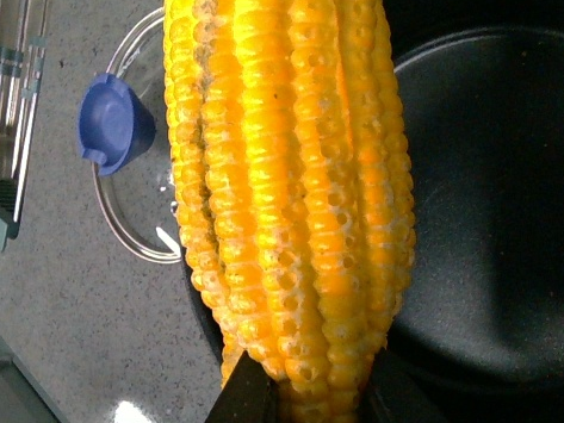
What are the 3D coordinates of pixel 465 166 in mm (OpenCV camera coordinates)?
(74, -18, 195)

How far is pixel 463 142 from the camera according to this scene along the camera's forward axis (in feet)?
0.65

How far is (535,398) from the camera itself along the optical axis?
0.560 feet

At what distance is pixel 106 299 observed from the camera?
362 mm

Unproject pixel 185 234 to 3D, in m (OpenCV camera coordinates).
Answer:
(-0.018, 0.004, 0.090)

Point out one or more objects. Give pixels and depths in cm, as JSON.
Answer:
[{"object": "corn", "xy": [287, 165], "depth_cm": 7.9}]

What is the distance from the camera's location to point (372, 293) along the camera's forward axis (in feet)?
0.27

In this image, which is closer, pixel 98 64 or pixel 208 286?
pixel 208 286

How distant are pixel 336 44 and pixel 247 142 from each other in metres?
0.02

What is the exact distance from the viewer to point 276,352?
0.08 meters

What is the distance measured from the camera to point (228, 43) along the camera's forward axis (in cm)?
8.1

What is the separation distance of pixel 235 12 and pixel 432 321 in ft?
0.52

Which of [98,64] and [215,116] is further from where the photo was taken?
[98,64]

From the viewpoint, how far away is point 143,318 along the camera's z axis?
33.1 centimetres

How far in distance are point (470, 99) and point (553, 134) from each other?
0.111ft

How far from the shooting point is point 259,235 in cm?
8.0

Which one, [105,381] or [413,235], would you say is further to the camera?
[105,381]

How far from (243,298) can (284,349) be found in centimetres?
1.1
